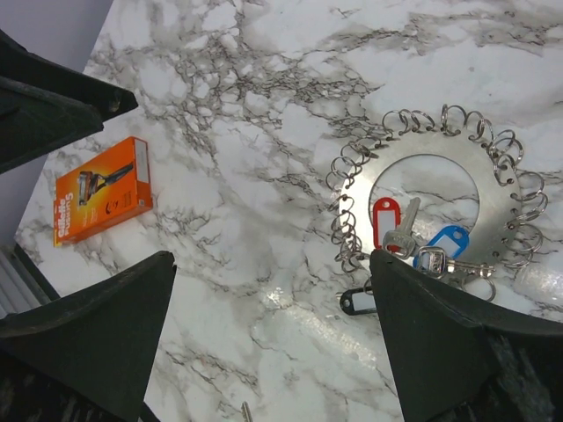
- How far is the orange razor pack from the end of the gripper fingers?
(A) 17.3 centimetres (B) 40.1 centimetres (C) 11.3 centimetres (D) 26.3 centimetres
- B
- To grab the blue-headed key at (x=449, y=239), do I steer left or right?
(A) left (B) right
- B
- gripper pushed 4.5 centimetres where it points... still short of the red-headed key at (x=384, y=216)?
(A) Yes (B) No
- A
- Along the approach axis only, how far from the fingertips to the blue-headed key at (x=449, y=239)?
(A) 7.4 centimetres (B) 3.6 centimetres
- A
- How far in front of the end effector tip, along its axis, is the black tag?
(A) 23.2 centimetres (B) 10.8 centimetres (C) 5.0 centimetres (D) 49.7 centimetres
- C
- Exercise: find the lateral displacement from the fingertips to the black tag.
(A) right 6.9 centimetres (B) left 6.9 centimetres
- A
